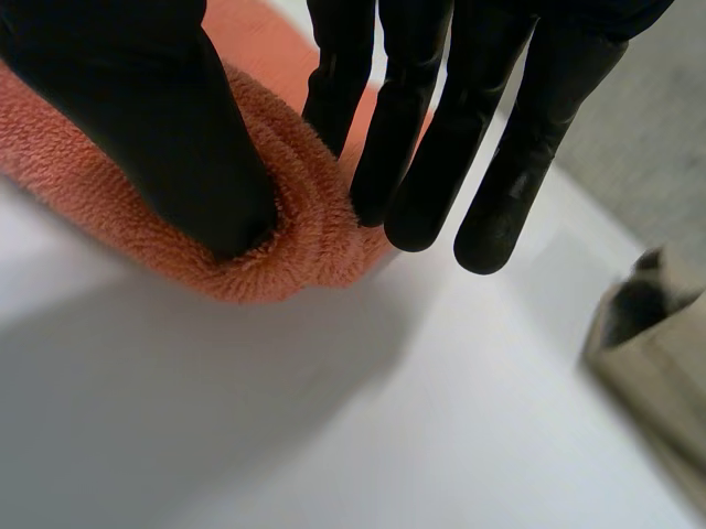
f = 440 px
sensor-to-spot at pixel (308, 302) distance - 16 cm
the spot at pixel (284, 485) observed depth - 11 cm
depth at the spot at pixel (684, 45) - 48 cm
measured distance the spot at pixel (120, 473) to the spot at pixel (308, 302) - 8 cm
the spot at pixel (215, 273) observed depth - 11 cm
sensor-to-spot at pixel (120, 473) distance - 10 cm
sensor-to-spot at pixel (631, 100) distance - 52 cm
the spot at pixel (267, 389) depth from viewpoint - 13 cm
